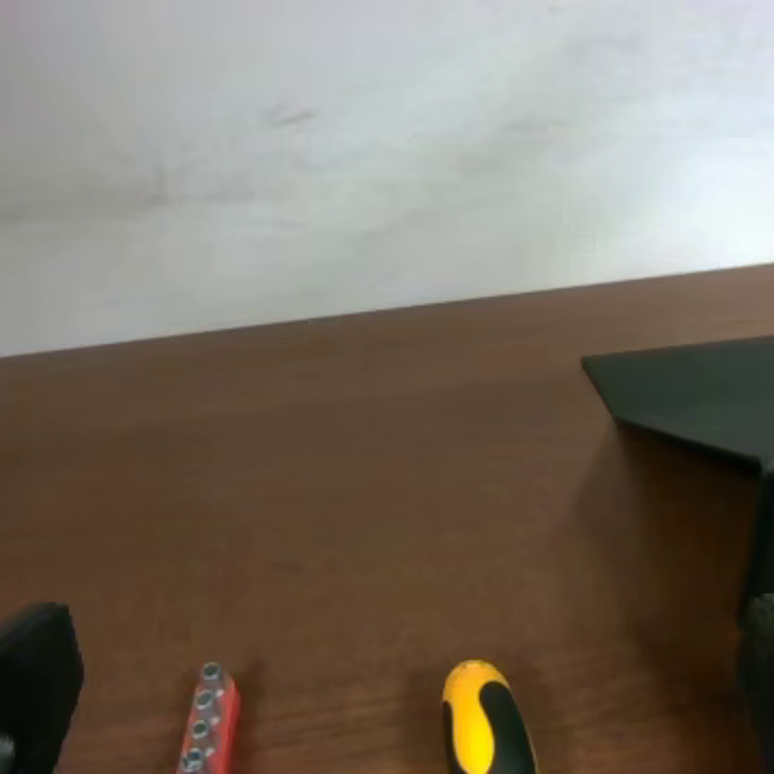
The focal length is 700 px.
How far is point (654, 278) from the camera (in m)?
0.649
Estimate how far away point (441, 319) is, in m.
0.612
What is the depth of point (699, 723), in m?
0.264
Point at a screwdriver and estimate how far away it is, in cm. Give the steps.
Position in the image: (469, 721)
Endpoints: (443, 722), (520, 715)
Size in pixels = √((520 - 443)² + (722 - 715)²) = 77 px
True size ≈ 2.7 cm
Distance from the camera = focal length × true size / size in pixels = 700 × 2.7 / 77 = 24.5 cm
